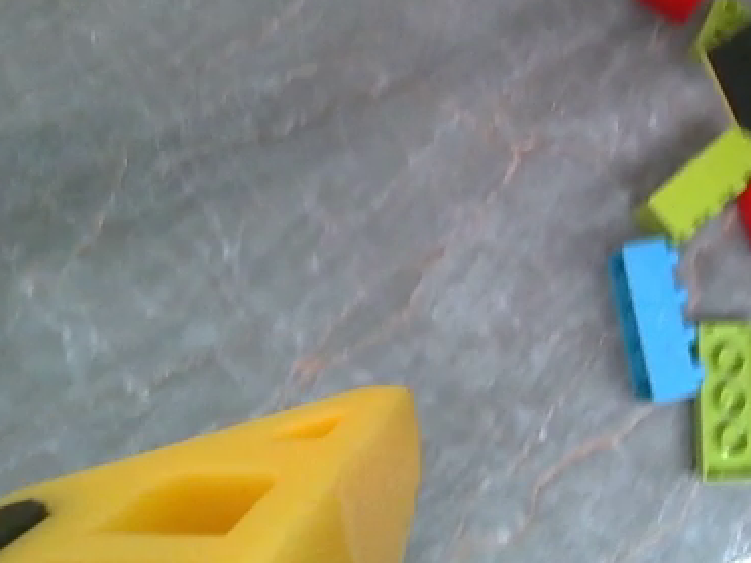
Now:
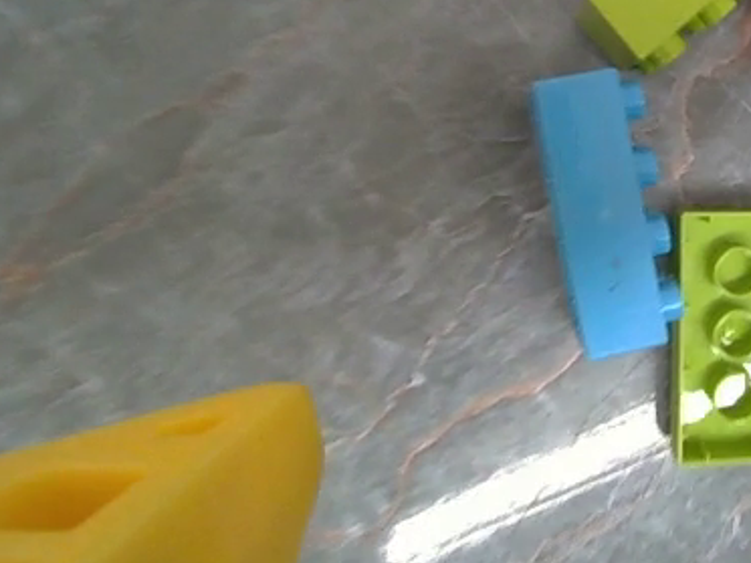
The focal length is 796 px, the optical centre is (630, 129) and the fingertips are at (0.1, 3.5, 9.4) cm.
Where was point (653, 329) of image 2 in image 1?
[691, 387]
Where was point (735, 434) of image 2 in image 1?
[736, 465]
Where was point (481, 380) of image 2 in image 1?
[580, 436]
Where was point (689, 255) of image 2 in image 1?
[702, 353]
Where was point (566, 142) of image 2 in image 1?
[638, 279]
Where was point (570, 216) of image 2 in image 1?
[643, 320]
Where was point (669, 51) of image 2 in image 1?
[688, 231]
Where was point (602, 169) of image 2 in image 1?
[658, 294]
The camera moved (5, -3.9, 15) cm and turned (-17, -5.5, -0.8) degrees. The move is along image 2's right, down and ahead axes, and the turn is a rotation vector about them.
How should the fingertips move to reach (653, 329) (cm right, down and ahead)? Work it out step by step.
Match in image 1: (691, 387)
Lens distortion: small
Without the rotation = (691, 387) rotated by (17, 5.5, 0.8) degrees = (762, 145)
Parallax in y = 145 − 329 = -184 px
Pixels from centre = 145 − 129 = 16 px
Depth = (focal length × move down − pixels from centre × move ahead) ÷ parallax = (796 × (-3.9) − 16 × 15) ÷ (-184) = (-3104.4 − 240) ÷ (-184) = -3344.4 ÷ (-184) = 18.2 cm
Right of the camera = (x − centre x) × depth ÷ focal length = (653 − 630) × 18.2 ÷ 796 = 0.5 cm
Down from the camera = (y − centre y) × depth ÷ focal length = (329 − 129) × 18.2 ÷ 796 = 4.6 cm
From the fingertips = (right, down, depth) − fingertips = (0.5, 4.6, 18.2) − (0.1, 3.5, 9.4) = (0.4, 1.1, 8.8) cm
Between the fingers? no
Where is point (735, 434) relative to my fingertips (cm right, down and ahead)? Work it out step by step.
Match in image 1: (736, 465)
Lens distortion: small
Without the rotation = (736, 465) rotated by (17, 5.5, 0.8) degrees = (802, 216)
Parallax in y = 216 − 434 = -218 px
Pixels from centre = 216 − 129 = 87 px
Depth = (focal length × move down − pixels from centre × move ahead) ÷ parallax = (796 × (-3.9) − 87 × 15) ÷ (-218) = (-3104.4 − 1305) ÷ (-218) = -4409.4 ÷ (-218) = 20.2 cm
Right of the camera = (x − centre x) × depth ÷ focal length = (735 − 630) × 20.2 ÷ 796 = 2.7 cm
Down from the camera = (y − centre y) × depth ÷ focal length = (434 − 129) × 20.2 ÷ 796 = 7.7 cm
From the fingertips = (right, down, depth) − fingertips = (2.7, 7.7, 20.2) − (0.1, 3.5, 9.4) = (2.6, 4.2, 10.8) cm
Between the fingers? no
